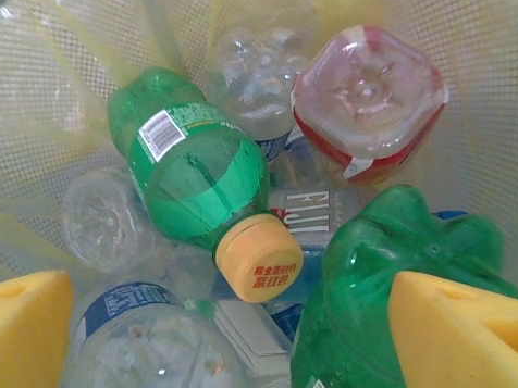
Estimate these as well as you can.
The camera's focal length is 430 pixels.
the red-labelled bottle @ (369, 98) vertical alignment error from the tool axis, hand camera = up 0.6 centimetres
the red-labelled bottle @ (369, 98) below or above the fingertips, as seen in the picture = above
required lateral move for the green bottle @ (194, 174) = left
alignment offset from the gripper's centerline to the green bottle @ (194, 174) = left 1.6 centimetres; down 2.2 centimetres
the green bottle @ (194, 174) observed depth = 17.9 centimetres
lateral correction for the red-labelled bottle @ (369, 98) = right
